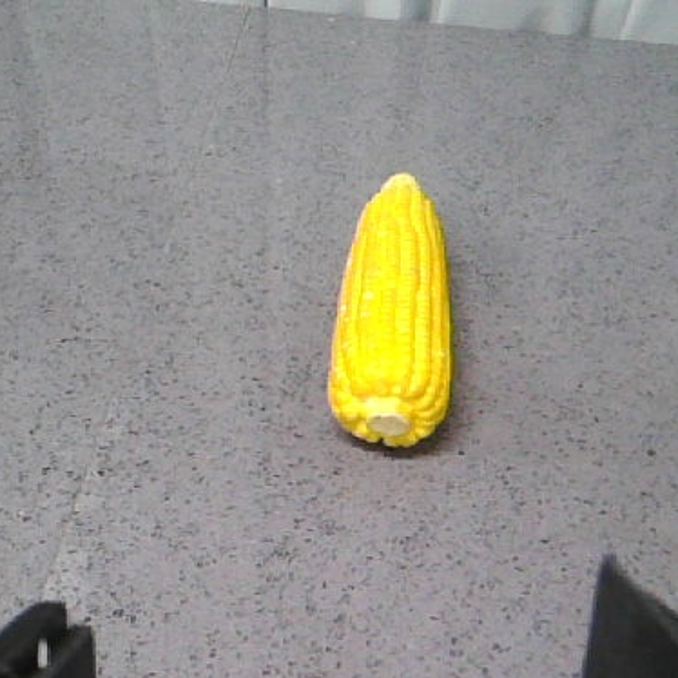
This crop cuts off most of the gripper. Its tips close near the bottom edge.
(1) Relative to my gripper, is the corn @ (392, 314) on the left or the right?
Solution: Right.
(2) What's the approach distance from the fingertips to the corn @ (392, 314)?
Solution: Still 26.9 centimetres.
